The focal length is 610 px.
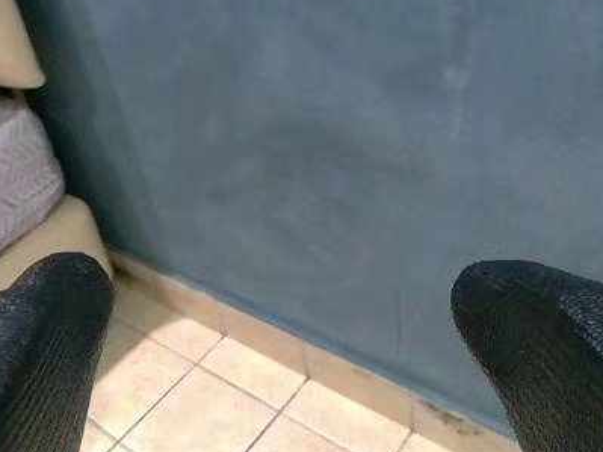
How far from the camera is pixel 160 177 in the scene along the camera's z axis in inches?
34.16

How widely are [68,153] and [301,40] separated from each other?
1.867 feet

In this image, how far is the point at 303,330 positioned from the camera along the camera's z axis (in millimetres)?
882

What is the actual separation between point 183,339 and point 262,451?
24.6 centimetres

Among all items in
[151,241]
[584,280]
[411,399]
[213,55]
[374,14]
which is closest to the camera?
[584,280]

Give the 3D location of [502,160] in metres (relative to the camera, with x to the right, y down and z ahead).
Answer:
(0.164, -0.053, 0.519)

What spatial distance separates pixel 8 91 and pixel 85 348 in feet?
2.998

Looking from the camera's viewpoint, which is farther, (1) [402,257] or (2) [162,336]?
(2) [162,336]

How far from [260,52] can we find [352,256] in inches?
10.02

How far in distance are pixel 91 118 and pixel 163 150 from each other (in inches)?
5.87

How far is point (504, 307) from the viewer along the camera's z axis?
8.9 centimetres

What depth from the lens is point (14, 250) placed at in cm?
85.3

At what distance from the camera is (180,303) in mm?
1035

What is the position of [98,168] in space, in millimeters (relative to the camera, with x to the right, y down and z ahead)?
(-324, -92, 961)

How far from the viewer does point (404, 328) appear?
0.748 metres

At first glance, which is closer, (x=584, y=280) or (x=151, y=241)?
(x=584, y=280)

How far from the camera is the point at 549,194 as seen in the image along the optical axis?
511 mm

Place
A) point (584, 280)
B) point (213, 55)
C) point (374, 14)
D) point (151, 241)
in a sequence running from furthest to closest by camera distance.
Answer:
point (151, 241) > point (213, 55) > point (374, 14) > point (584, 280)

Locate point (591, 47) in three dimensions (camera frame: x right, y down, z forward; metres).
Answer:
(0.193, -0.119, 0.427)

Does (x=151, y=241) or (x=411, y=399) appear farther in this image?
(x=151, y=241)

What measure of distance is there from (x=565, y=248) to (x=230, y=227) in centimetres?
44.3

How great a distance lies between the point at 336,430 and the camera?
0.856 metres

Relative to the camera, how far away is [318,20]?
1.801 feet
